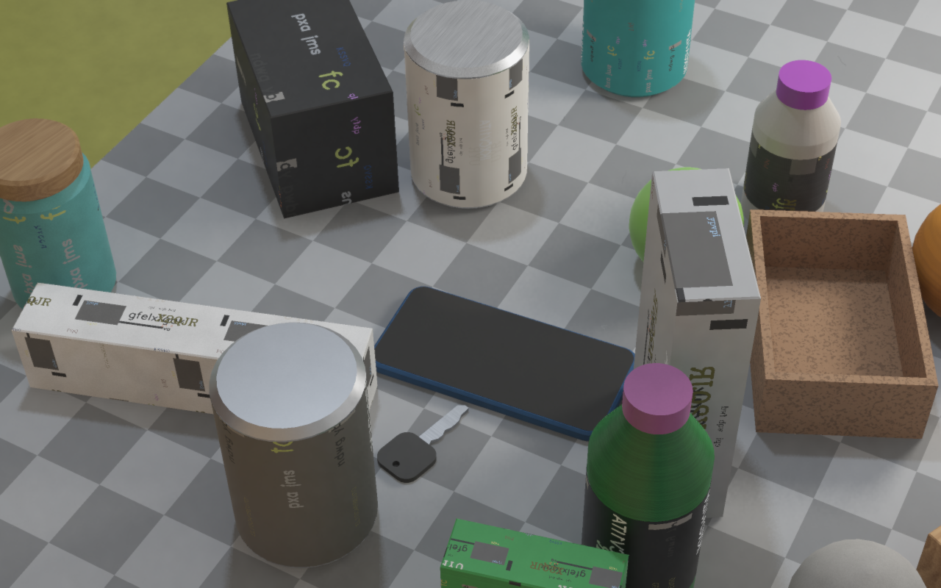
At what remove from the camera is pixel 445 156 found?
94.1 cm

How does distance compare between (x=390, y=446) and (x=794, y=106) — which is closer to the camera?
(x=390, y=446)

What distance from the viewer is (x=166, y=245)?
3.131 feet

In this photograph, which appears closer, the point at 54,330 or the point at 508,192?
the point at 54,330

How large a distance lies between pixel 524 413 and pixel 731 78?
13.17 inches

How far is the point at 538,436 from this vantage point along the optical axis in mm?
847

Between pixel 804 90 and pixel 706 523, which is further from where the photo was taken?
pixel 804 90

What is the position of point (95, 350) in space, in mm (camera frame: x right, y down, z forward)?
(-202, 31, 839)

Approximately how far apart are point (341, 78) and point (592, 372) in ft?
0.77

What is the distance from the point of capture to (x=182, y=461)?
32.98 inches

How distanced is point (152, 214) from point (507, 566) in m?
0.38

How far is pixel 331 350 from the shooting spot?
744 millimetres

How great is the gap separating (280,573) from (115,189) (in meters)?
0.32

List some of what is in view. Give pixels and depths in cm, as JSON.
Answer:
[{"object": "phone", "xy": [503, 361], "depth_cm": 87.3}, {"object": "tray", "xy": [839, 326], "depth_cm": 89.6}]

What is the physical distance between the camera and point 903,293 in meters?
0.88

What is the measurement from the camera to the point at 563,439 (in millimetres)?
845

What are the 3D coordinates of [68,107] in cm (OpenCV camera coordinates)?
(-58.0, -26.9, 224.9)

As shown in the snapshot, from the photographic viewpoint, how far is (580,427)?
2.756 feet
